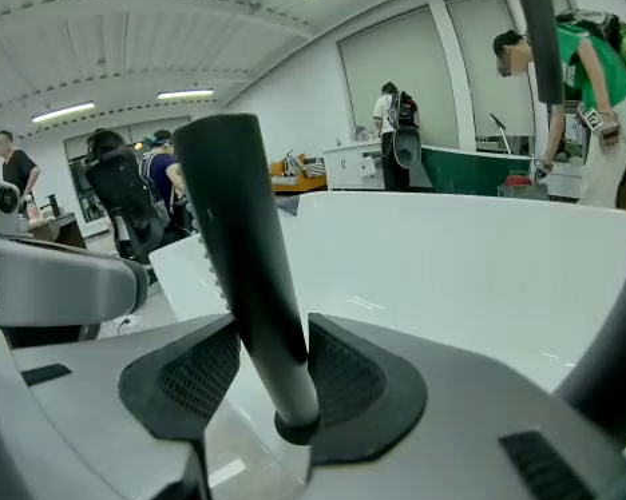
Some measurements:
Which of the point at column 258, row 48 and the handle at column 241, row 250 is at the greater distance from the camera?
point at column 258, row 48
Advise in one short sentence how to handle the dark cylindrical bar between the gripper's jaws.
Keep a firm, even grip on the bar with both padded jaws and move it slowly so it doesn't twist or slip.
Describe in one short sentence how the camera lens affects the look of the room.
The wide-angle lens makes the room look curved, with straight lines bending near the edges.
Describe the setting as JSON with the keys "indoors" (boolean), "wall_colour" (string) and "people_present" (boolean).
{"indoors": true, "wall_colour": "white", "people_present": true}
